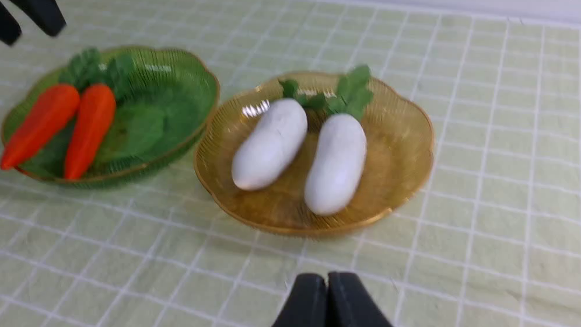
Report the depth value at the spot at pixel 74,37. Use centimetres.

83.3 centimetres

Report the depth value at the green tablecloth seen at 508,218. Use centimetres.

50.2 centimetres

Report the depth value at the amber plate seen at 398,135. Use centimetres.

58.3 centimetres

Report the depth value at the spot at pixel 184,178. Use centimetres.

58.4 centimetres

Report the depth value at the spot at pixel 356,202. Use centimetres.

53.2 centimetres

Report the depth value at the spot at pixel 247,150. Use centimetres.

53.4 centimetres

